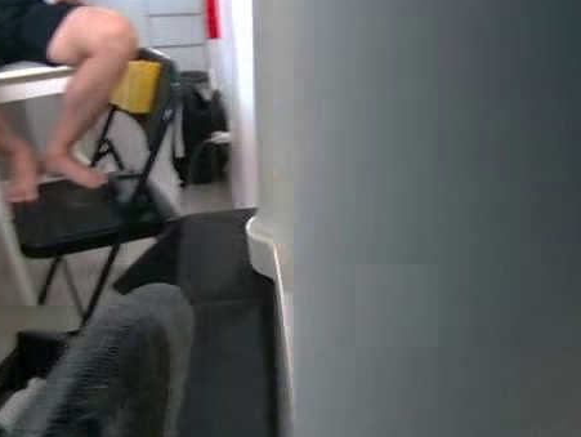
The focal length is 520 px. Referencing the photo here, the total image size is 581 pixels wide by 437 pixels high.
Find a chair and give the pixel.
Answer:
(98,212)

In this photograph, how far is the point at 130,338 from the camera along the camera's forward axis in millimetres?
74

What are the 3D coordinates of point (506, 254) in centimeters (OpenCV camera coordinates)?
(2.7, 0.5, 6.5)

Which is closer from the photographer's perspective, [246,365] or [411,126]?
[411,126]

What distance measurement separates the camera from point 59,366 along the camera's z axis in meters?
0.070

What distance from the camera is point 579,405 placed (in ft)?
0.212

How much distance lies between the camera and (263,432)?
0.279 m

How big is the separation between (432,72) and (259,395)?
27.2 centimetres

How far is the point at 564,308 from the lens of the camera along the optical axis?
6.4 centimetres

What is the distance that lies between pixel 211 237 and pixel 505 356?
420 millimetres

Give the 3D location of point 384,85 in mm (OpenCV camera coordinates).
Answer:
(12, -17, 68)

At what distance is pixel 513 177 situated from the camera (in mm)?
63

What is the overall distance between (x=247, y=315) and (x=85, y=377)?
31.3 cm

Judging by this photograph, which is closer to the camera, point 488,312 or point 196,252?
point 488,312

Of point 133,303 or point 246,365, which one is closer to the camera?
point 133,303

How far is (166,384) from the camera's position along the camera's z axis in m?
0.074

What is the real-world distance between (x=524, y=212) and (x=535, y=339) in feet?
0.053

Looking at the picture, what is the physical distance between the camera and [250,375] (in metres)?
0.318
